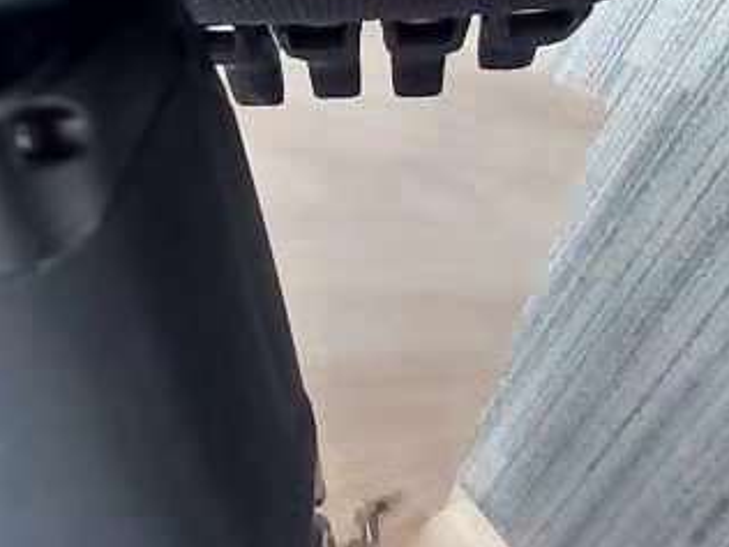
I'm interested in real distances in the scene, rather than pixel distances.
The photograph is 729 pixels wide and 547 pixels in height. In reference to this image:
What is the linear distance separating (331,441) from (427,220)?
19.2 cm

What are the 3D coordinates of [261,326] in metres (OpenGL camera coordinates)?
(-0.010, -0.005, -0.071)

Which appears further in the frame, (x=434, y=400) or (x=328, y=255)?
(x=434, y=400)

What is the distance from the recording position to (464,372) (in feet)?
2.180

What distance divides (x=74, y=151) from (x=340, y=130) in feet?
1.172

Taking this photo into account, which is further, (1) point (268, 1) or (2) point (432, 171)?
(2) point (432, 171)

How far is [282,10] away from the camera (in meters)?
0.073

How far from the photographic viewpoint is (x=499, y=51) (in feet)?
0.383

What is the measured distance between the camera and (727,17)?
59.9cm

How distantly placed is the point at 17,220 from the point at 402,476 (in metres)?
0.668

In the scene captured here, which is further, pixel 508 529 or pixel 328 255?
pixel 508 529

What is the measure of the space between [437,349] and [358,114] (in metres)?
0.266

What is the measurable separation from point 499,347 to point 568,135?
219mm

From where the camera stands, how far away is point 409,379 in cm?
60.0

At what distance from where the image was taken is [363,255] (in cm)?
47.3

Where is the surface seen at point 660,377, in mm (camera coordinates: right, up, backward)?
(265, -90, -648)

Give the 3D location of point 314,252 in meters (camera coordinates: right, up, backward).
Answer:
(-0.031, 0.014, -0.439)

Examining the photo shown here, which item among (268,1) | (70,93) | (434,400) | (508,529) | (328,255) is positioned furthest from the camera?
(508,529)

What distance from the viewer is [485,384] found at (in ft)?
2.331

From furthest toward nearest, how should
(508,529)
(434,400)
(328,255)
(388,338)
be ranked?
(508,529) > (434,400) > (388,338) > (328,255)

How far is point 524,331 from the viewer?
0.743 metres

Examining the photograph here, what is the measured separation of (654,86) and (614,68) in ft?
0.146

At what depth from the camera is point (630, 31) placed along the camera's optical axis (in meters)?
0.658
